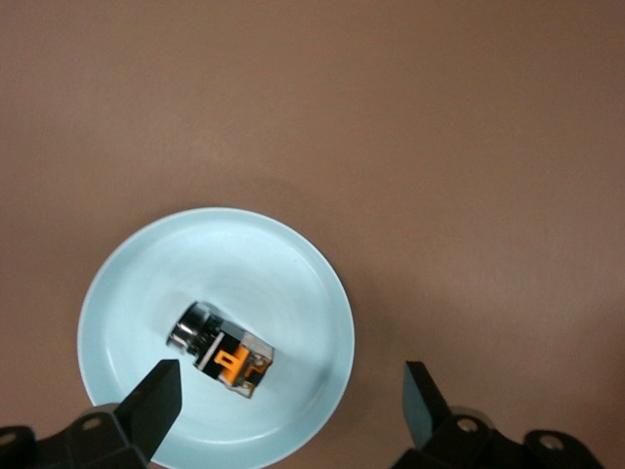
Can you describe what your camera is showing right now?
I see a round, pale blue plate on a plain brown surface, holding a small black, orange and silver component that looks like a push-button switch, with my two black gripper fingers at the bottom of the view.

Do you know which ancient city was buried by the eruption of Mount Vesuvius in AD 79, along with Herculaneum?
Pompeii was buried by that eruption.

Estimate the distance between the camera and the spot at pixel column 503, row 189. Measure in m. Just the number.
0.289

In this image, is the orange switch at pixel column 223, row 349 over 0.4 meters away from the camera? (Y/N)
N

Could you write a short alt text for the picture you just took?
Small electrical component on a light blue plate, seen between black gripper fingers.

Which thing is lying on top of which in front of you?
A small black and orange switch-like component is lying on a pale blue plate.

